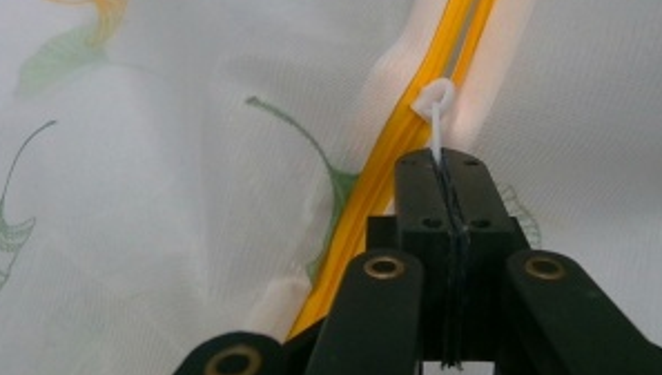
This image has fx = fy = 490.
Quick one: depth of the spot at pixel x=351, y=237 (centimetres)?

around 13.7 cm

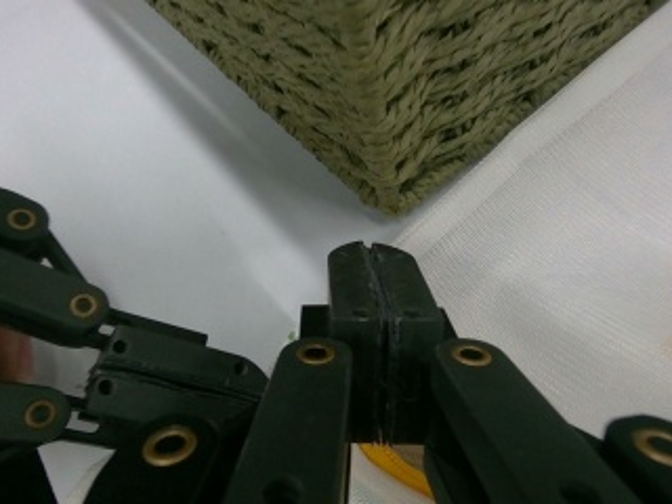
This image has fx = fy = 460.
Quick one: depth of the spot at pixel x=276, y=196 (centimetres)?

around 15.4 cm

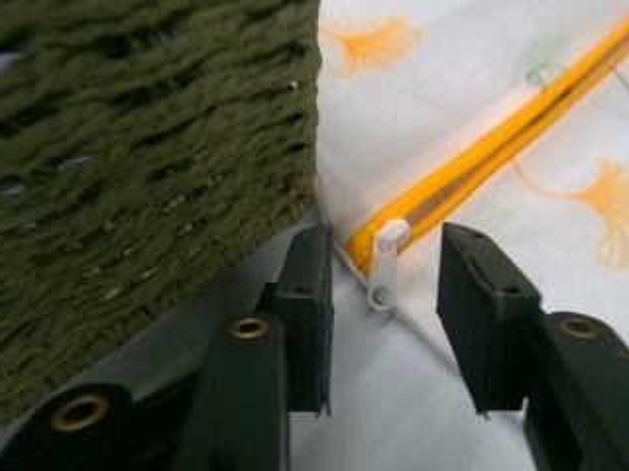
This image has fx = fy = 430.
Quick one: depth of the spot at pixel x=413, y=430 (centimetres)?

around 11.1 cm

